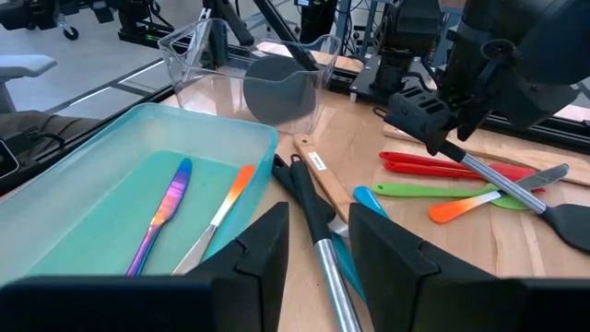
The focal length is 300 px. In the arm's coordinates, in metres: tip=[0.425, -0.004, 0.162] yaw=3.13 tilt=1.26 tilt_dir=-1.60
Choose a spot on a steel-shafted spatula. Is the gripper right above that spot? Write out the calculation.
Steel-shafted spatula: pixel (516, 195)
Spot straight below the gripper: below the picture
Error right in the picture ≈ 0.269 m
Error up in the picture ≈ 0.184 m
Picture right, in the arm's axes = (cos(yaw), sin(yaw)) = (cos(3.13), sin(3.13)) = (-1.000, 0.012)
Picture up, in the arm's axes = (-sin(yaw), cos(yaw)) = (-0.012, -1.000)
Move = error right · picture right + error up · picture up = 0.269 · (-1.000, 0.012) + 0.184 · (-0.012, -1.000) = (-0.271, -0.181) m
Goal = tip + move = (0.425, -0.004) + (-0.271, -0.181) = (0.154, -0.185) m
Distance to move = √((-0.271)² + (-0.181)²) = 0.326 m
Lined up (within 0.02 m)? 0.326 ≥ 0.02, so no
